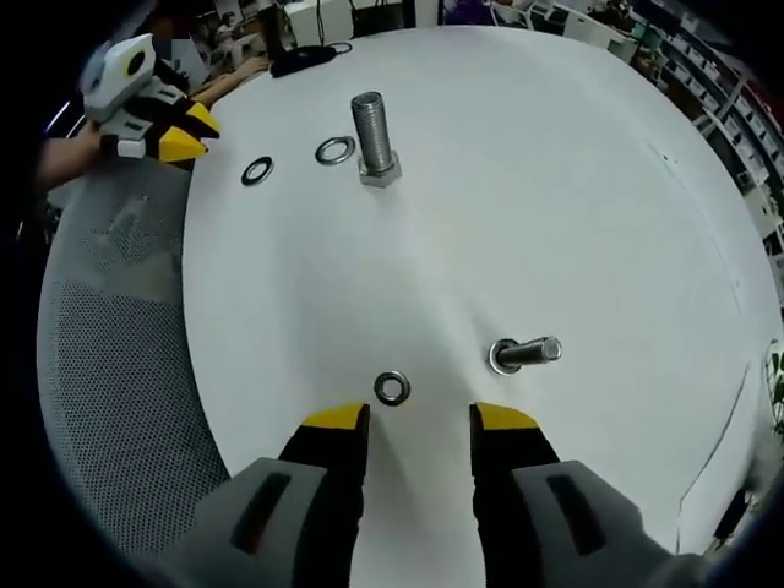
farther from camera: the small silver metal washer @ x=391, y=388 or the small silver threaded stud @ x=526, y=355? I'd go with the small silver metal washer.
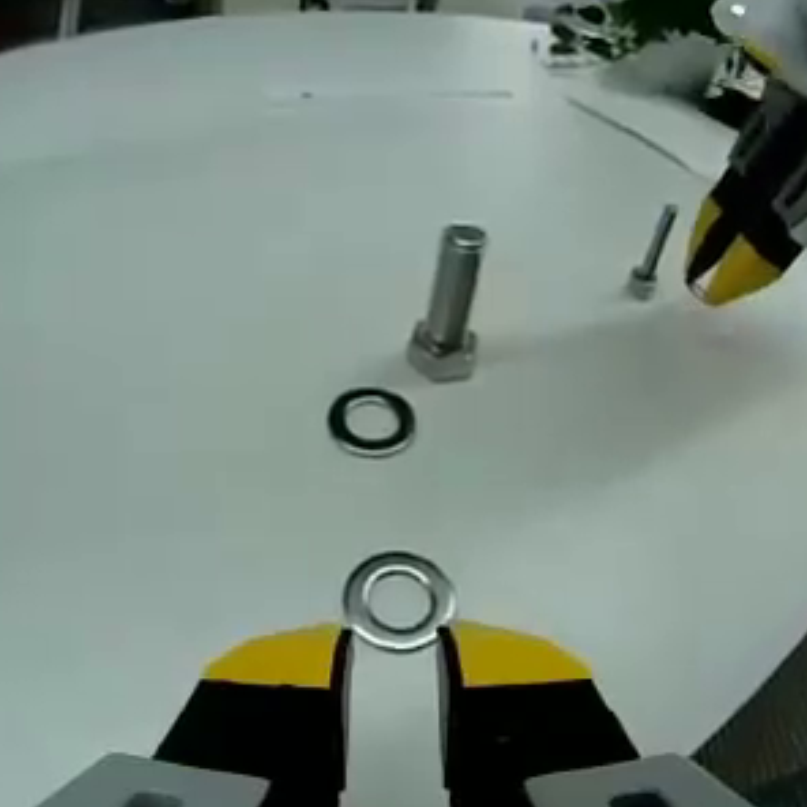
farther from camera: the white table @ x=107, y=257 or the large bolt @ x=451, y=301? I'd go with the white table.
